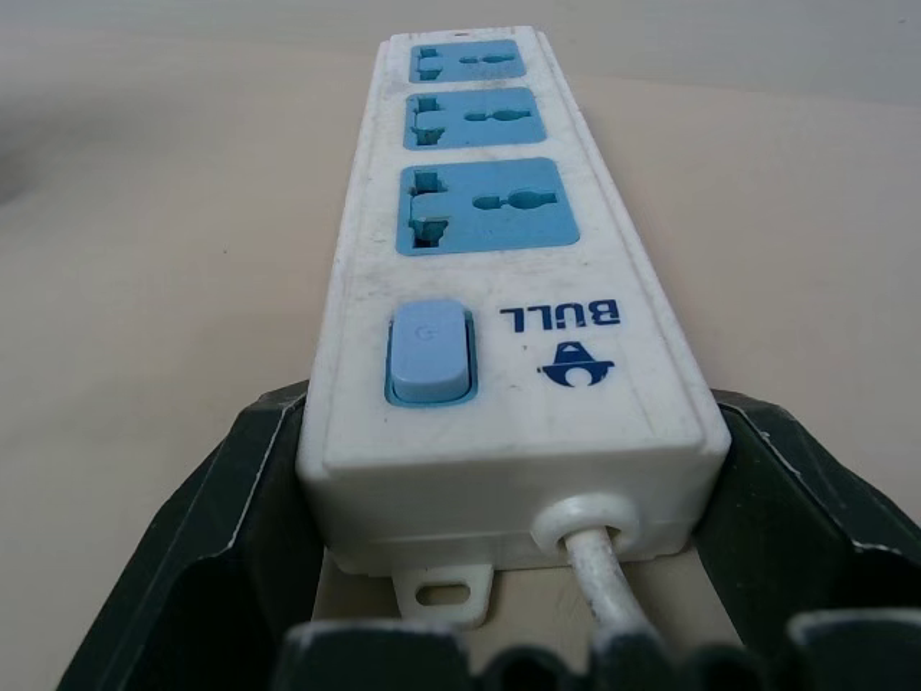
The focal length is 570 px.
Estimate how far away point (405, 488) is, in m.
0.072
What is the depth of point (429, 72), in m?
0.162
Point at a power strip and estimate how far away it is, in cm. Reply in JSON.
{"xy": [510, 399], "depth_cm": 7.5}
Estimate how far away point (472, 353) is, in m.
0.081
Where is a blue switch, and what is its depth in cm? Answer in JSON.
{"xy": [429, 351], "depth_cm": 7.7}
